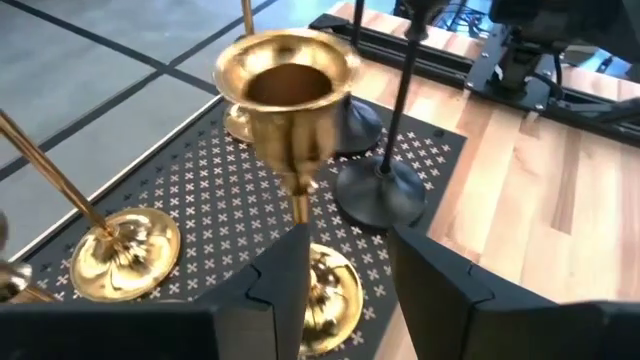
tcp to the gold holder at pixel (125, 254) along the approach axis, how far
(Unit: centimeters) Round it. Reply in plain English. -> Depth-wise, along the approach, the gold holder at pixel (125, 254) lies in front of the fingers by 7cm.
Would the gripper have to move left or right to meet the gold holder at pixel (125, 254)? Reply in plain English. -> Relative to my fingers, the gold holder at pixel (125, 254) is on my left.
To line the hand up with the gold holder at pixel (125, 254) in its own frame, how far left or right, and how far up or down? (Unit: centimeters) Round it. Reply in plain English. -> The alignment correction needed for the gold holder at pixel (125, 254) in the end effector's frame is 13cm left and 5cm down.
